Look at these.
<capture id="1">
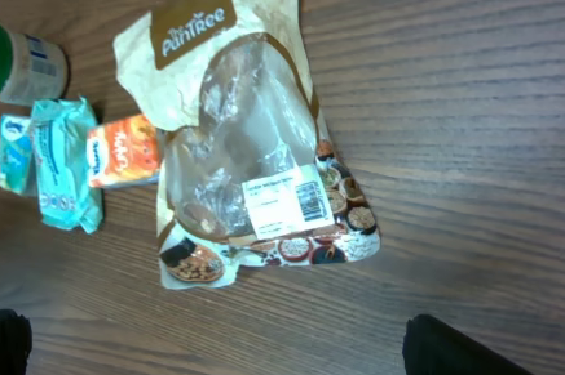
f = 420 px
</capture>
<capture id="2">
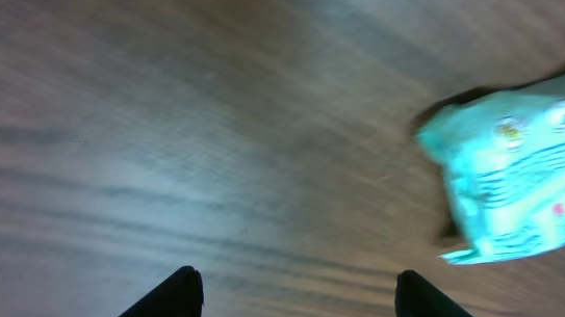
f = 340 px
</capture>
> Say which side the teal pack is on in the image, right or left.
right
